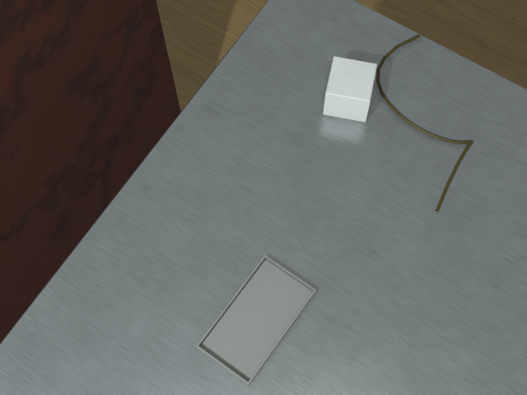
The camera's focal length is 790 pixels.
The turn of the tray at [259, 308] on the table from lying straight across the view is 54 deg.
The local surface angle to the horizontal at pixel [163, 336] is 0 deg.
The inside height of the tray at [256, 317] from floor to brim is 9 mm.
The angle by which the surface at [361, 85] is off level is 0 deg.
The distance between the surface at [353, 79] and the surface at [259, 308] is 291 mm.
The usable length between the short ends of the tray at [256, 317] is 125 mm.
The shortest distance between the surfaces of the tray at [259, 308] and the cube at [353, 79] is 199 mm.
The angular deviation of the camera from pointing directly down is 23 deg.
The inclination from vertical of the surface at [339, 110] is 0 deg.
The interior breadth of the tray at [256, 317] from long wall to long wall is 67 mm.
